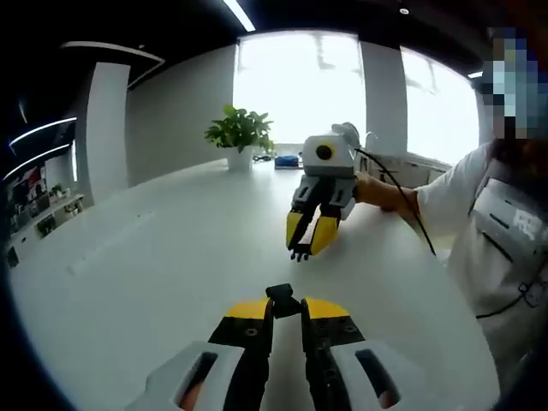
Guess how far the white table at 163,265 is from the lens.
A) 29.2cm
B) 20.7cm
B)

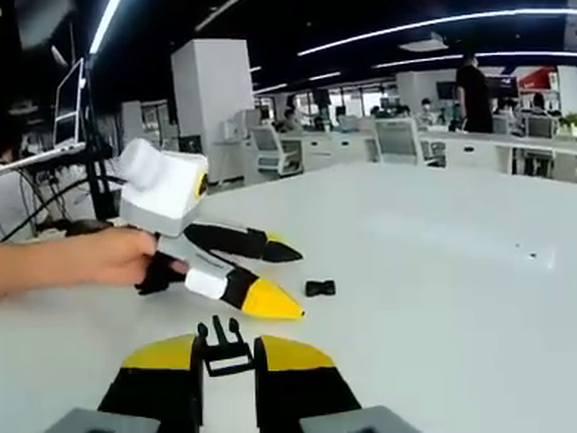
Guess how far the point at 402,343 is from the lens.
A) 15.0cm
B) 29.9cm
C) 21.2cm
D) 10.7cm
C)

